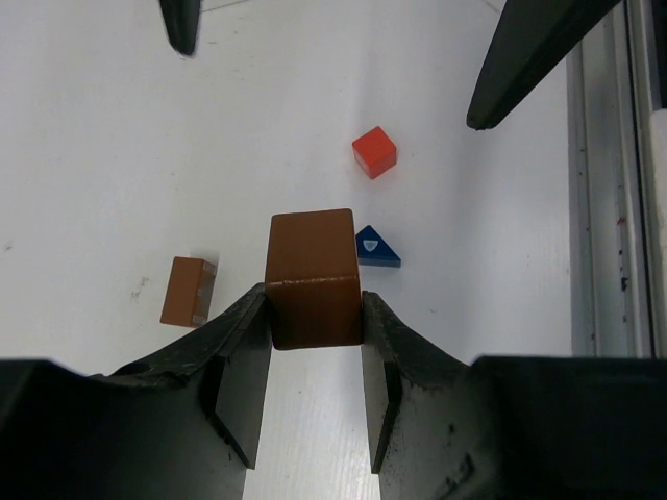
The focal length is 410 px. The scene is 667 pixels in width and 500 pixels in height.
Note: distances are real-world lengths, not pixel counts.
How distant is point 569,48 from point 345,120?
1.050 feet

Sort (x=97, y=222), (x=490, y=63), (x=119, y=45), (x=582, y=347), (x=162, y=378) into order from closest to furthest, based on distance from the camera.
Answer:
1. (x=162, y=378)
2. (x=490, y=63)
3. (x=582, y=347)
4. (x=97, y=222)
5. (x=119, y=45)

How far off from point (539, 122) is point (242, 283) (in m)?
0.311

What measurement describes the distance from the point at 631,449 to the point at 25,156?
580 millimetres

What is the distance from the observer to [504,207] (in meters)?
0.358

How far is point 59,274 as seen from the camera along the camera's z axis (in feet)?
1.348

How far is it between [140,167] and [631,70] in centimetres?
50.0

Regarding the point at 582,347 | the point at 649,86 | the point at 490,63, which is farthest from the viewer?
the point at 649,86

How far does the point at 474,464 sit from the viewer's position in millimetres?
40

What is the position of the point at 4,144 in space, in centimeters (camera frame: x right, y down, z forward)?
(-38.0, -12.7, 46.8)

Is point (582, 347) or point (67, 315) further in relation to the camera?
point (67, 315)

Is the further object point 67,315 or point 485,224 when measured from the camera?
point 67,315

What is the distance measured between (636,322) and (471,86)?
0.834 feet

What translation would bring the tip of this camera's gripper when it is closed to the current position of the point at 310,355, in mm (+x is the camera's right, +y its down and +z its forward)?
(-14, 71, 201)

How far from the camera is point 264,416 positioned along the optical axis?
0.343 m

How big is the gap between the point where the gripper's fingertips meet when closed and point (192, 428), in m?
0.088

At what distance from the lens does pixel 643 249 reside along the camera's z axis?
1.139ft

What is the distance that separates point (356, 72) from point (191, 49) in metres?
0.338

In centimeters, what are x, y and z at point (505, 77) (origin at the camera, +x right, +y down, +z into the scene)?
(4.7, -4.8, 11.1)

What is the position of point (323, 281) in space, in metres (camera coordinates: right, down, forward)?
(-0.003, 0.009, 0.128)

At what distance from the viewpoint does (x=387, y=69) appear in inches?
16.29

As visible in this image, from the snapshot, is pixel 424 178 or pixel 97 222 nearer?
pixel 424 178

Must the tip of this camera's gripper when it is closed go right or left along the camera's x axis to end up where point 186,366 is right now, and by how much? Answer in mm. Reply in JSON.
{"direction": "left", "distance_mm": 22}

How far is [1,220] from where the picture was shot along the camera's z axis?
0.440 metres

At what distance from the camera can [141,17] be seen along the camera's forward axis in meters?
0.487

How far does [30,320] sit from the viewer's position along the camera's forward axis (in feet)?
1.320

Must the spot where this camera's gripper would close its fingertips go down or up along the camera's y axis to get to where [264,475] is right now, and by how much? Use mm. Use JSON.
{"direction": "down", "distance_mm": 164}
